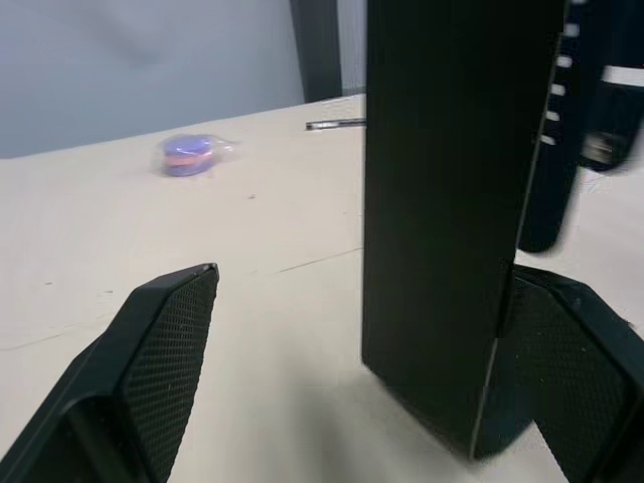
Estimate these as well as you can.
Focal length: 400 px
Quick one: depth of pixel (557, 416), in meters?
0.072 meters.
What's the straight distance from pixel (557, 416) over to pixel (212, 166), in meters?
About 0.395 meters apart.
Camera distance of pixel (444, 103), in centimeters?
Roughly 9.2 centimeters.
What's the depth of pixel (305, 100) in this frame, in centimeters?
Pixel (305, 100) sits about 81.5 centimeters away.
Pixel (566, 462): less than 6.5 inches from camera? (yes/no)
yes
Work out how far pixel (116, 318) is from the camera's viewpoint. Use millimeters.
68 millimeters from the camera.
